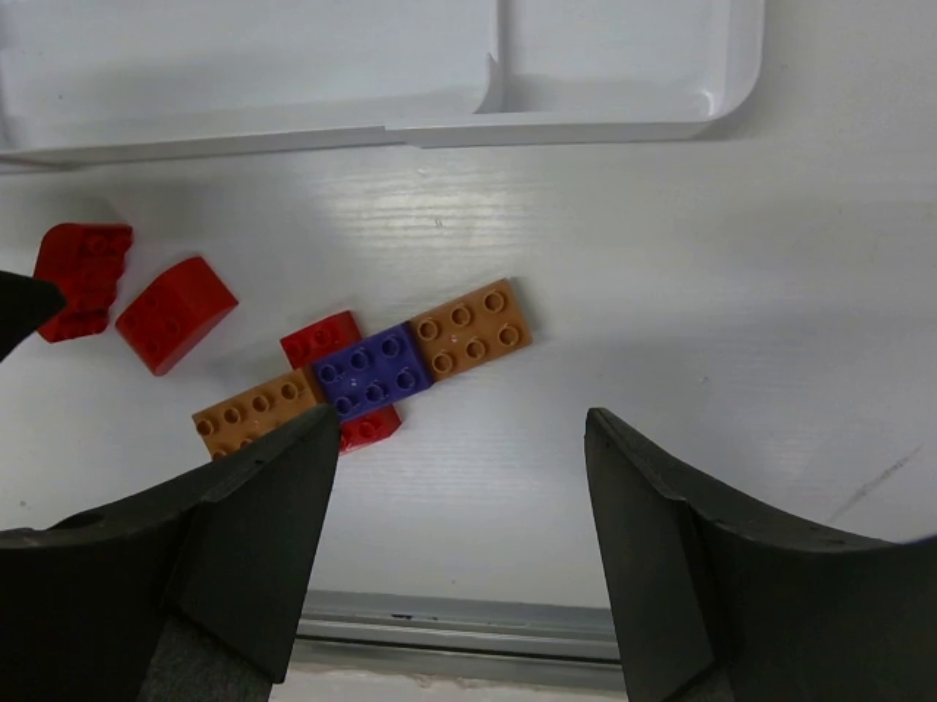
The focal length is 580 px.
If the photo were rotated 180 degrees, which side of the orange-brown brick at x=479, y=328 would the red square plastic brick at x=186, y=300 be on, left or right?
a. left b. right
b. right
If someone at the camera is told to take the rightmost of the two, which do they pick, the blue-purple brick at x=375, y=372 or the red square plastic brick at x=186, y=300?
a. the blue-purple brick b. the red square plastic brick
a. the blue-purple brick
